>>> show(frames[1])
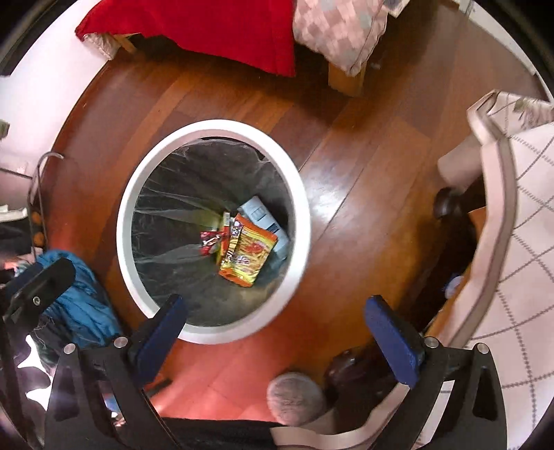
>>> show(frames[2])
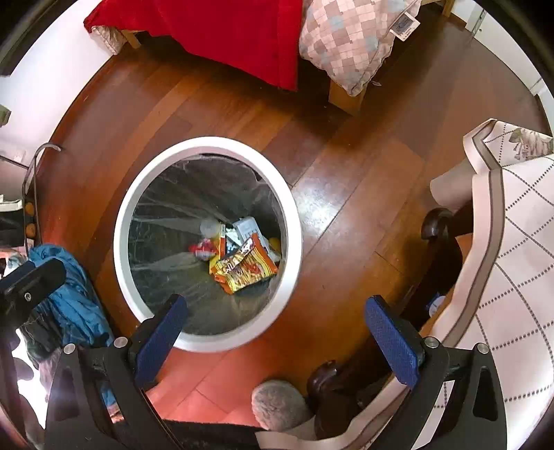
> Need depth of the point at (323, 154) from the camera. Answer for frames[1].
44.9 cm.
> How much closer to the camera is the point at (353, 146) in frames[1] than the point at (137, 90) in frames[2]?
15.9 cm.
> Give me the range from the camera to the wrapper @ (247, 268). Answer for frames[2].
36.6 cm.
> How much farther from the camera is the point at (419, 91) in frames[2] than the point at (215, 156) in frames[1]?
21.4 cm.
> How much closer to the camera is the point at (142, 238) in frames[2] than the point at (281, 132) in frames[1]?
20.7 cm.
